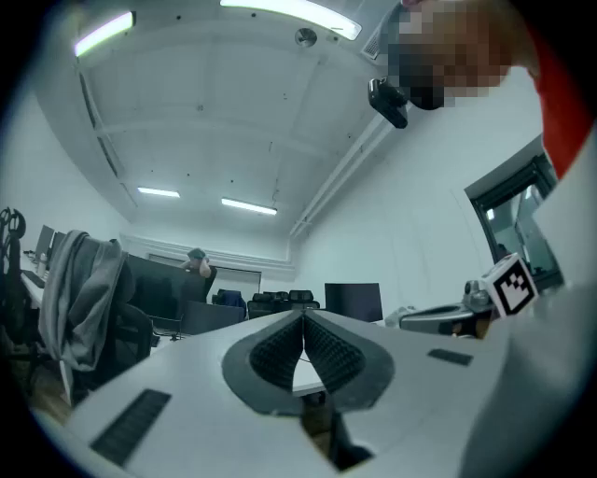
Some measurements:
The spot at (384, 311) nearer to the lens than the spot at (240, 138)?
Yes.

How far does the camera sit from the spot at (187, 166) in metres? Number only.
2.37

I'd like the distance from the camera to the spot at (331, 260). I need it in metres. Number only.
2.48

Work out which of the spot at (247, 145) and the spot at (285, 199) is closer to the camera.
spot at (247, 145)

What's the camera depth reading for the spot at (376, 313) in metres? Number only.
1.12

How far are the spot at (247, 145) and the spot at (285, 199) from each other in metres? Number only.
1.54

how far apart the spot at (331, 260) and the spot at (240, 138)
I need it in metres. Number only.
2.69

